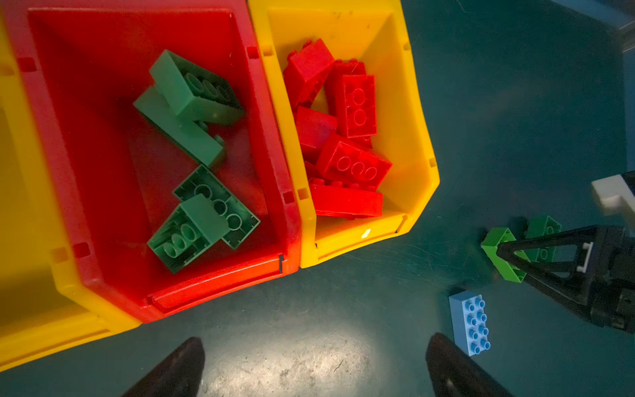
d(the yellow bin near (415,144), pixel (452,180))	6 in
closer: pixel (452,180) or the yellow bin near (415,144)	the yellow bin near (415,144)
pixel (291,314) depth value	9 in
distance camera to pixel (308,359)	9 in
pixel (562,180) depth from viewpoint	14 in
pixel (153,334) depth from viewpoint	7 in
